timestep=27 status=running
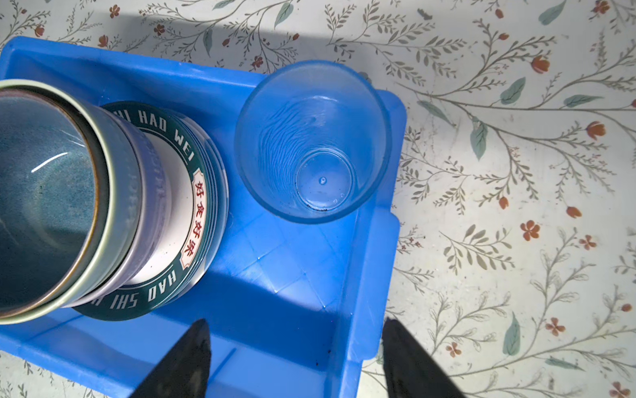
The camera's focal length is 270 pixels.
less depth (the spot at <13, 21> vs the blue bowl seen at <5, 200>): the blue bowl seen at <5, 200>
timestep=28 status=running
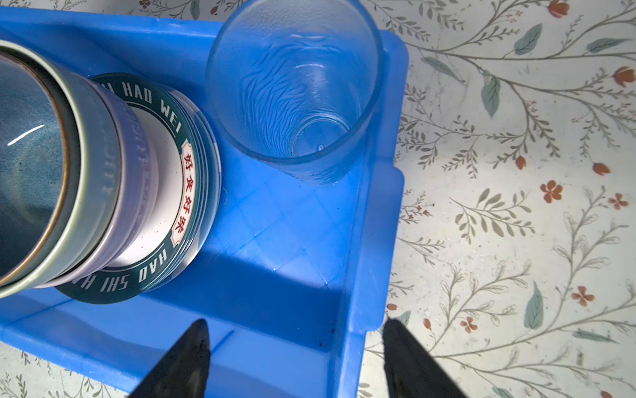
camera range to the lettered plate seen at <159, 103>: 23.5 cm
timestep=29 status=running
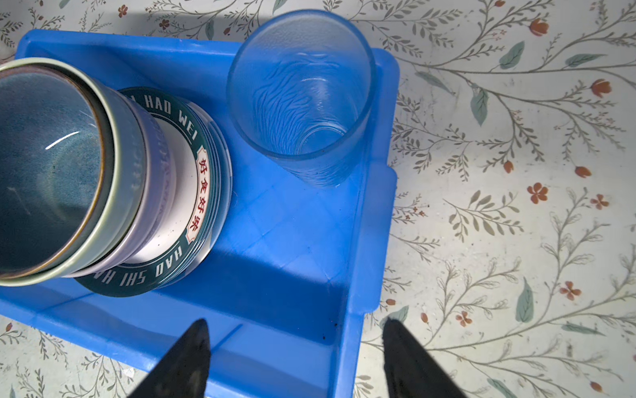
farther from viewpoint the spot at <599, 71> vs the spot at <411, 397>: the spot at <599, 71>
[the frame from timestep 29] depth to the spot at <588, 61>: 26.0 cm
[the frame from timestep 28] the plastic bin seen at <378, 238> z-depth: 16.2 cm
